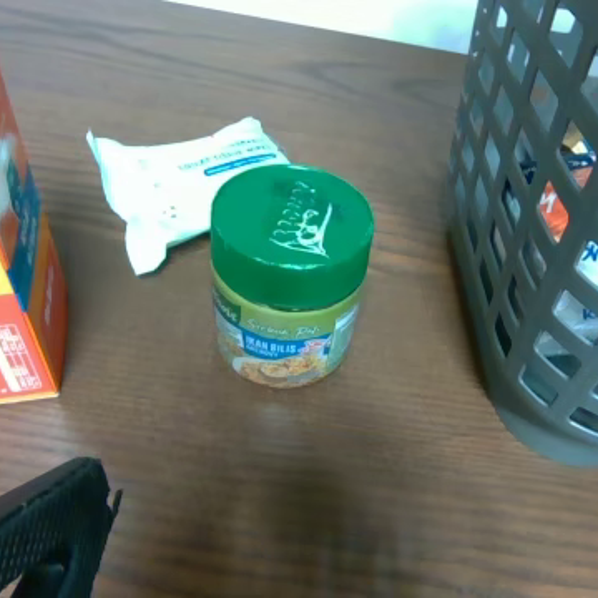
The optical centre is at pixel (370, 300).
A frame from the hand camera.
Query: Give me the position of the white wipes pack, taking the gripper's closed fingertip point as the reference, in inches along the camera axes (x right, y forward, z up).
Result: (-4.4, 7.6, 3.9)
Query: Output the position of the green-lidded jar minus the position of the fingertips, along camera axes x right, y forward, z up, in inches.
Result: (-1.2, 4.7, 2.7)
